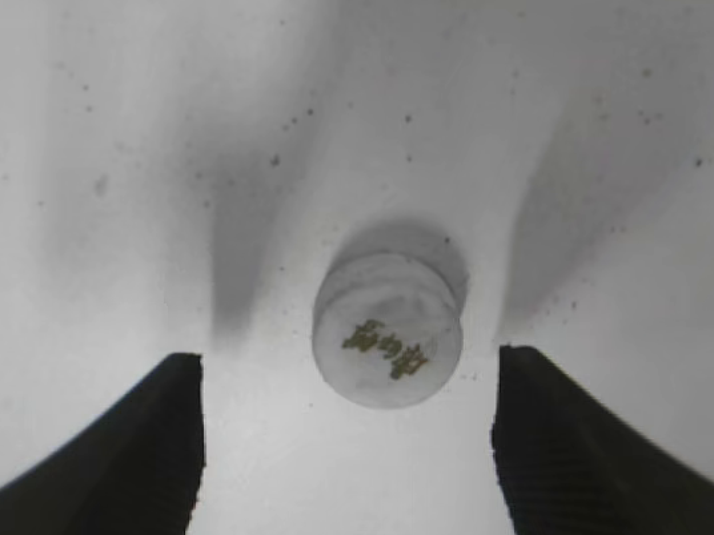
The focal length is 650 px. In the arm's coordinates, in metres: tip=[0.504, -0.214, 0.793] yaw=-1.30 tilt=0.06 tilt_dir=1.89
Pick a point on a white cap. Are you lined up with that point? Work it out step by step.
White cap: pixel (389, 328)
Spot straight below the gripper: (354, 374)
Gap right in the image ≈ 0.007 m
Gap up in the image ≈ 0.010 m
Image right, in the arm's axes = (cos(yaw), sin(yaw)) = (cos(-1.30), sin(-1.30)) = (0.267, -0.964)
Image up, in the arm's axes = (-sin(yaw), cos(yaw)) = (0.964, 0.267)
Move = gap right · image right + gap up · image up = 0.007 · (0.267, -0.964) + 0.010 · (0.964, 0.267) = (0.012, -0.004) m
Goal = tip + move = (0.504, -0.214) + (0.012, -0.004) = (0.516, -0.218) m
Length of the move = √(0.012² + (-0.004)²) = 0.013 m
Lined up (within 0.02 m)? 0.013 < 0.02, so yes
